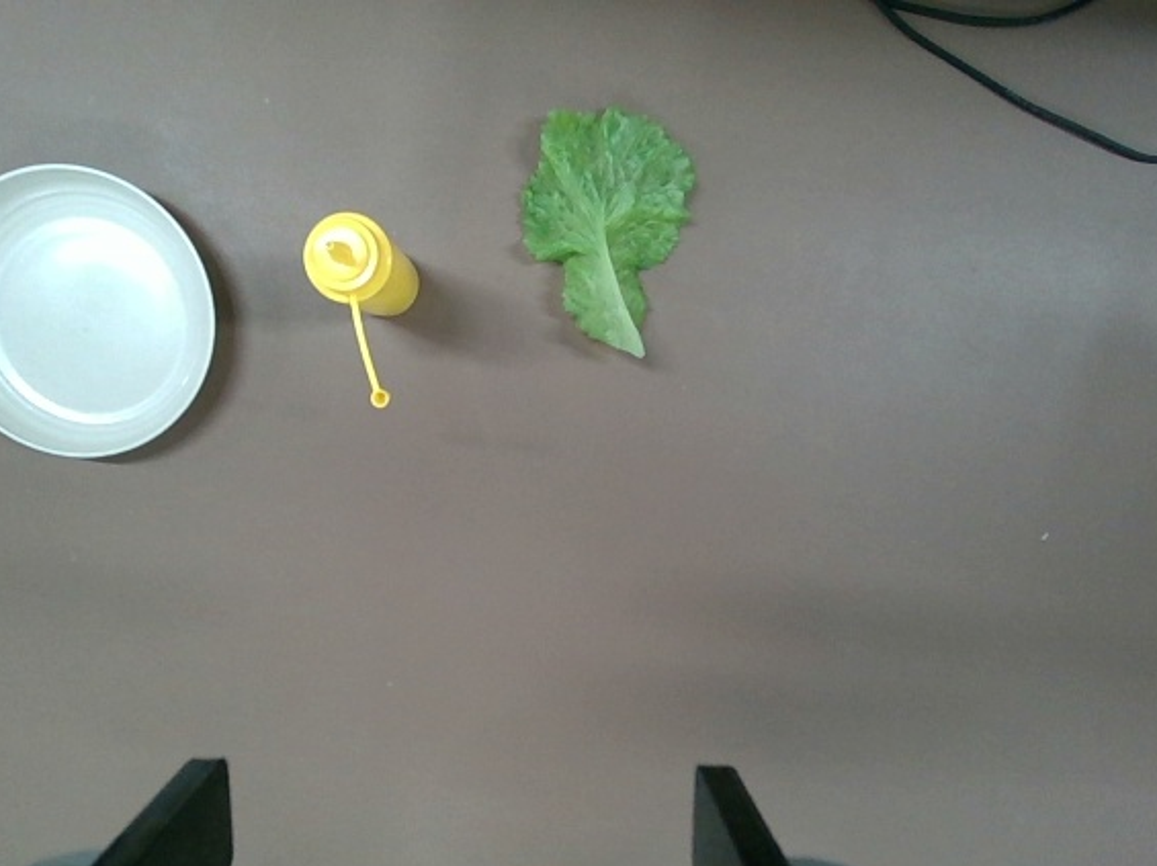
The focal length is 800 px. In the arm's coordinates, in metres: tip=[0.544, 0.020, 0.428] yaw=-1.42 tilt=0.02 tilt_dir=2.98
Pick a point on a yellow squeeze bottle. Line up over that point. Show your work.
Yellow squeeze bottle: pixel (355, 265)
Going straight down, the gripper lands at: (505, 495)
Error right in the image ≈ -0.075 m
Error up in the image ≈ 0.146 m
Image right, in the arm's axes = (cos(yaw), sin(yaw)) = (cos(-1.42), sin(-1.42)) = (0.150, -0.989)
Image up, in the arm's axes = (-sin(yaw), cos(yaw)) = (0.989, 0.150)
Move = error right × image right + error up × image up = -0.075 × (0.150, -0.989) + 0.146 × (0.989, 0.150) = (0.133, 0.096) m
Target = tip + move = (0.544, 0.020) + (0.133, 0.096) = (0.677, 0.116) m
Distance to move = √(0.133² + 0.096²) = 0.164 m
Lined up to begin with (within 0.02 m)? 0.164 ≥ 0.02, so no
